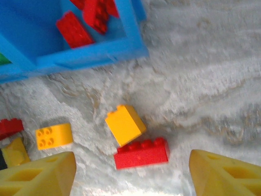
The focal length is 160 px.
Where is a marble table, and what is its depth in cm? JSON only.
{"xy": [204, 81], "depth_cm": 19.5}
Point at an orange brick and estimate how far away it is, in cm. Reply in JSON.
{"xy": [125, 125], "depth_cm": 19.0}
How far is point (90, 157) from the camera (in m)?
0.238
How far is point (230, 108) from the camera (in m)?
0.185
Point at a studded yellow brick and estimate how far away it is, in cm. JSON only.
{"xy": [53, 136], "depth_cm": 23.6}
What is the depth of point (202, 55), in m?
0.197
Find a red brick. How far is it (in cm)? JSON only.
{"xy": [142, 153], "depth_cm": 18.3}
